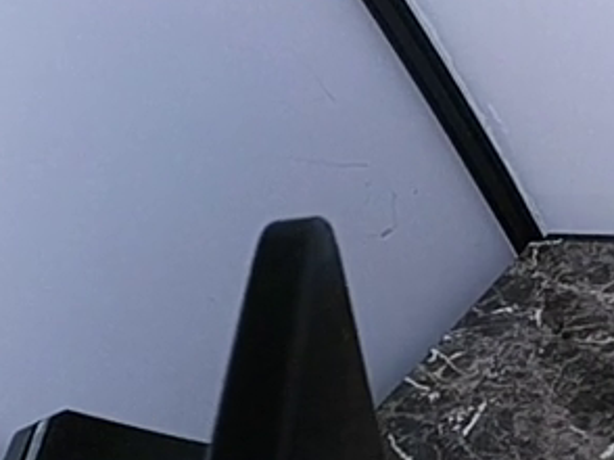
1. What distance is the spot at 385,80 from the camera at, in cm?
~78.2cm
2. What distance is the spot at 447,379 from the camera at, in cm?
~67.3cm
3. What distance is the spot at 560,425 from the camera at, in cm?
~52.4cm
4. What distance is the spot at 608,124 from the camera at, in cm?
~64.8cm
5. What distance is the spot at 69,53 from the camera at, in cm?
~62.7cm
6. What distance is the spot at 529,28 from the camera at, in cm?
~65.3cm
